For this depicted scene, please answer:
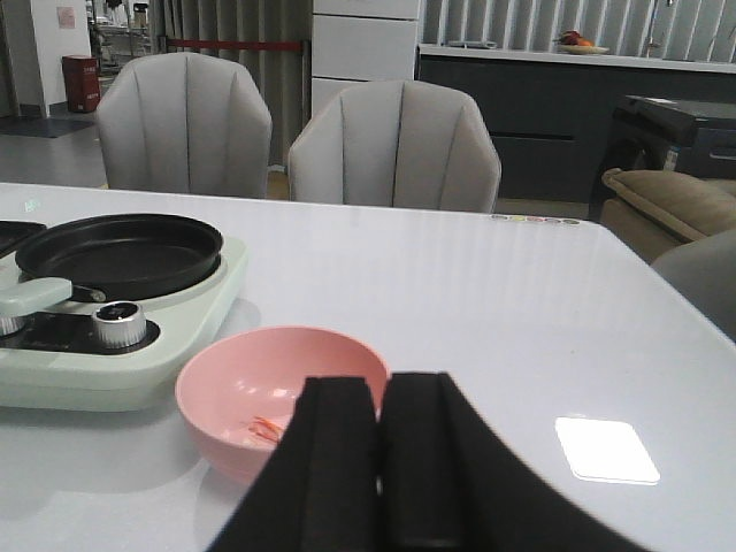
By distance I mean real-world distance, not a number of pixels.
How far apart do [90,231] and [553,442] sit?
1.458ft

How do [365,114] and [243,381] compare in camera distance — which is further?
[365,114]

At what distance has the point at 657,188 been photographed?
1.455 meters

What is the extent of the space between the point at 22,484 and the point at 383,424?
13.26 inches

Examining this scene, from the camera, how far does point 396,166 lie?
135.3 cm

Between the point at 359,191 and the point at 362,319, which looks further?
the point at 359,191

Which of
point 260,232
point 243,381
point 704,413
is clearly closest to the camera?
point 243,381

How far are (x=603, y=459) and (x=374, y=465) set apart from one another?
360 millimetres

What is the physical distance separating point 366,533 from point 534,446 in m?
0.360

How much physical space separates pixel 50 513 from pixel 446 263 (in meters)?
0.493

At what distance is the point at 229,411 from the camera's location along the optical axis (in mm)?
380

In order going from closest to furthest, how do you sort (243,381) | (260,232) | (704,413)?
(243,381), (704,413), (260,232)

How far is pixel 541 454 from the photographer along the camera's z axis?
1.288 ft

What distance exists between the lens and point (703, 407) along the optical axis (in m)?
0.456

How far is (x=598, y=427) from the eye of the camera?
1.392 ft

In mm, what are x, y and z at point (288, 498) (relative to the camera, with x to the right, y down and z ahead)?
(-10, 31, 75)

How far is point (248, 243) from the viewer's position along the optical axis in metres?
0.726

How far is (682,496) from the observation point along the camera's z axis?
365mm

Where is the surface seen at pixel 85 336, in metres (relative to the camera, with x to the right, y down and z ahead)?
(-0.188, 0.050, 0.384)

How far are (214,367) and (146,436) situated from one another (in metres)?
0.068

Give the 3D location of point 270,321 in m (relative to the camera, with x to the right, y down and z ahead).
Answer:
(-0.090, 0.056, 0.541)

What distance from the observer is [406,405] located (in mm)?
104

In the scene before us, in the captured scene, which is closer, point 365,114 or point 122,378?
point 122,378
